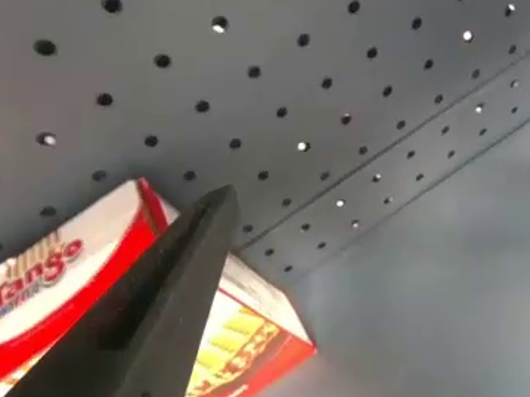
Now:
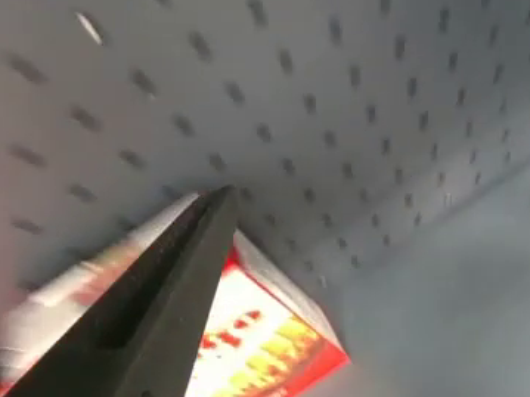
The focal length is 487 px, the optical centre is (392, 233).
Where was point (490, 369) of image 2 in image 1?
[465, 359]
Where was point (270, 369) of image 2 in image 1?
[227, 366]
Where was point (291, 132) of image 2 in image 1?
[236, 106]
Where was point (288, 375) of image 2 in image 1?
[248, 371]
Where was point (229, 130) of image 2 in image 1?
[161, 105]
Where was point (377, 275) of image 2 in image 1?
[346, 261]
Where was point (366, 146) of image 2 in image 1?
[325, 122]
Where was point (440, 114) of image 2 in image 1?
[406, 85]
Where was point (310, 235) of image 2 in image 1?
[270, 220]
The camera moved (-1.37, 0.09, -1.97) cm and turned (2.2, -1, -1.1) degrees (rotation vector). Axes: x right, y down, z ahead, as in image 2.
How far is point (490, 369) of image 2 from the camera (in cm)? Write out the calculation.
Match in image 1: (465, 359)
Lens distortion: small
With the camera's turn undone = (465, 359) rotated by (-2.2, 1, 1.1) degrees = (472, 381)
Parallax in x = 472 - 490 = -18 px
Pixels from centre = 472 - 392 = 80 px
Depth = (focal length * move right - pixels from centre * move ahead) / parallax = (487 * (-1.37) - 80 * (-1.97)) / (-18) = (-667.19 - (-157.6)) / (-18) = -509.59 / (-18) = 28.3 cm
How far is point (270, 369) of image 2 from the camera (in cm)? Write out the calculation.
Match in image 1: (227, 366)
Lens distortion: small
With the camera's turn undone = (227, 366) rotated by (-2.2, 1, 1.1) degrees = (232, 382)
Parallax in x = 232 - 270 = -38 px
Pixels from centre = 232 - 392 = -160 px
Depth = (focal length * move right - pixels from centre * move ahead) / parallax = (487 * (-1.37) - (-160) * (-1.97)) / (-38) = (-667.19 - 315.2) / (-38) = -982.39 / (-38) = 25.9 cm
